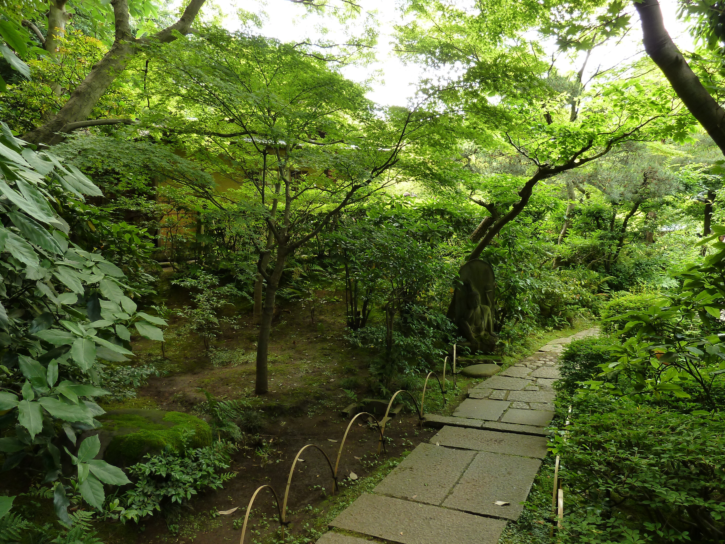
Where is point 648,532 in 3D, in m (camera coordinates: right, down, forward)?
(1.92, 1.74, 2.77)

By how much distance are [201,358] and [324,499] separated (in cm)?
467

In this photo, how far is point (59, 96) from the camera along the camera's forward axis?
7512 mm

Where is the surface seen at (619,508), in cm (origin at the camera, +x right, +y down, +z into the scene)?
(190, 175, 306)

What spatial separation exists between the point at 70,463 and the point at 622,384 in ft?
16.8

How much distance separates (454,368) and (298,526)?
3.91 m

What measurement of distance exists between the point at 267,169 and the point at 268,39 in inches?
85.7

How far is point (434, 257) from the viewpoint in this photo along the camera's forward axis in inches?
287

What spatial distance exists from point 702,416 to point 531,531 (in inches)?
57.8

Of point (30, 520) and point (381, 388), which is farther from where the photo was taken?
point (381, 388)

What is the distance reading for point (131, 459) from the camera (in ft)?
12.2

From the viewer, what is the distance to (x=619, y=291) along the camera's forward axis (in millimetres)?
13445

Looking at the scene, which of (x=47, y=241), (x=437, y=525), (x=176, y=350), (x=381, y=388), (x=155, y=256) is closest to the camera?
(x=47, y=241)

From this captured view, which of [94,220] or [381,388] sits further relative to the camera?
[381,388]

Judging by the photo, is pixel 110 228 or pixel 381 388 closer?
pixel 110 228

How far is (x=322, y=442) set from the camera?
5141 millimetres

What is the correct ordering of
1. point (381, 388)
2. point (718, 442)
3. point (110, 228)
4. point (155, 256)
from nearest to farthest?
point (718, 442) → point (110, 228) → point (381, 388) → point (155, 256)

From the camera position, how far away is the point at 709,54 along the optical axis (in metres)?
4.22

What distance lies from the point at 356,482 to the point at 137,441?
2.17 metres

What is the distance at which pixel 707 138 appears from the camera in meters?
16.3

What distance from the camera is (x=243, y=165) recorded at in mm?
6457

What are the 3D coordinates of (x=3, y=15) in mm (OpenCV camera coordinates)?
(-1132, -808, 1302)

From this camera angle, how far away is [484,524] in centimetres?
330
